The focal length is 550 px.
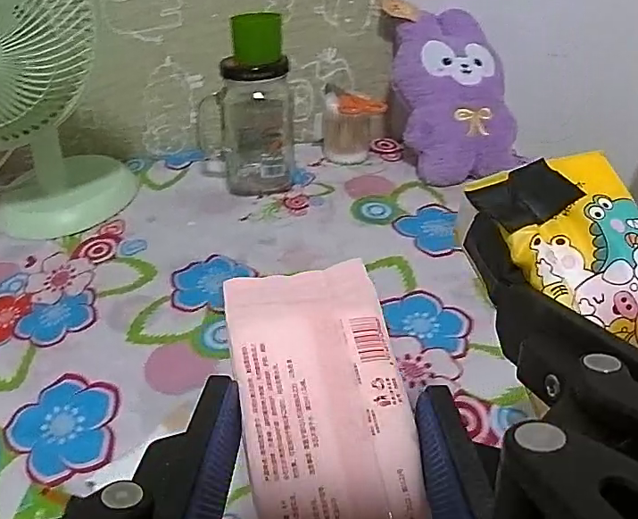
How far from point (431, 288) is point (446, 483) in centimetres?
36.7

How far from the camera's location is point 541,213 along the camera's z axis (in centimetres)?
13.2

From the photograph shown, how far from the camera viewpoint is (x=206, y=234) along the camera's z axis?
51.7 cm

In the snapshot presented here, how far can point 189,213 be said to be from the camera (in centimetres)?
55.4

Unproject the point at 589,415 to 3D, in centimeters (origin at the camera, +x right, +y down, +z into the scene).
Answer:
(4.2, 2.4, 7.6)

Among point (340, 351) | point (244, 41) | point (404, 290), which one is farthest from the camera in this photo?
point (244, 41)

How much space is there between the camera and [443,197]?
572mm

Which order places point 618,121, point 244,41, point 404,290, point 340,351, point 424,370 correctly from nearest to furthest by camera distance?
1. point 340,351
2. point 424,370
3. point 404,290
4. point 244,41
5. point 618,121

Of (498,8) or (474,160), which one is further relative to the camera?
(498,8)

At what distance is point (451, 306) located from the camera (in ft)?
1.395

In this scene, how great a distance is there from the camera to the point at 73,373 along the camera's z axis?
14.32 inches

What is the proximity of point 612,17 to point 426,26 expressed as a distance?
31.2cm

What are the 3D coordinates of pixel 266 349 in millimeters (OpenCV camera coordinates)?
(-12, 21, 126)

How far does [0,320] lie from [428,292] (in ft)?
1.189

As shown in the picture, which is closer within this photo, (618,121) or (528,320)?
(528,320)

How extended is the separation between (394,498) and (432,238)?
42.1 centimetres

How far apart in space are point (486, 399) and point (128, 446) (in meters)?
0.233

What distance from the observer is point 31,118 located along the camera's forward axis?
1.414 feet

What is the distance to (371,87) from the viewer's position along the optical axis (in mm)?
680

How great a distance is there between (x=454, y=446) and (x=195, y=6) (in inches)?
24.48

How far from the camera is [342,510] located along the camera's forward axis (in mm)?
102

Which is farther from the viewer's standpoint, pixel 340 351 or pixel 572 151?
pixel 572 151

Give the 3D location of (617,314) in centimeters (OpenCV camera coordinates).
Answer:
(7.0, 1.3, 11.6)
